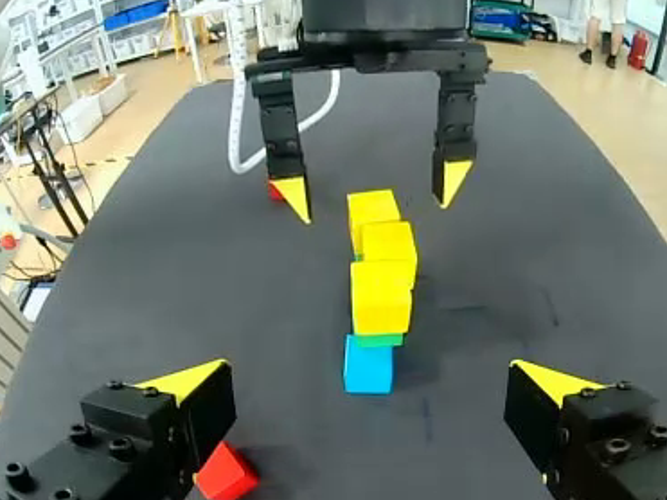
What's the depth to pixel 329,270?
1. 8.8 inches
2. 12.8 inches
2.
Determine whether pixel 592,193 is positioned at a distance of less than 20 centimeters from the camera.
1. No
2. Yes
1.
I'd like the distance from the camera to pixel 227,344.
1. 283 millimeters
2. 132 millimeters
1.
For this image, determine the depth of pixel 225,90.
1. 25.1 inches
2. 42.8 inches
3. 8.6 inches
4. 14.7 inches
1.
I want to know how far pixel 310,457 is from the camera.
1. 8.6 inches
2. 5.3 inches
1.
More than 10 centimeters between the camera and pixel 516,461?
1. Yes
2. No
1.
